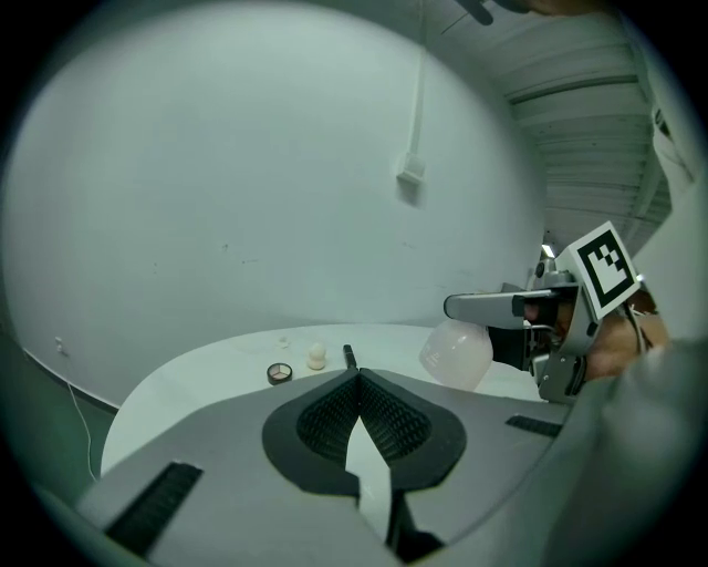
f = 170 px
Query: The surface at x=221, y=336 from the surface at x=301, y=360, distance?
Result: 319 mm
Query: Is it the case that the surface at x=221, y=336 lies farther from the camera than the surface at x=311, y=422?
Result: Yes
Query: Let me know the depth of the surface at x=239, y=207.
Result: 378 mm
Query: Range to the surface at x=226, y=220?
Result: 374 mm
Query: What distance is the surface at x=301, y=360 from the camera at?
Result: 360 mm
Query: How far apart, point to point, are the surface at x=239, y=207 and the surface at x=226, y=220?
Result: 52 mm
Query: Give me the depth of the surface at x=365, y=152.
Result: 449 mm
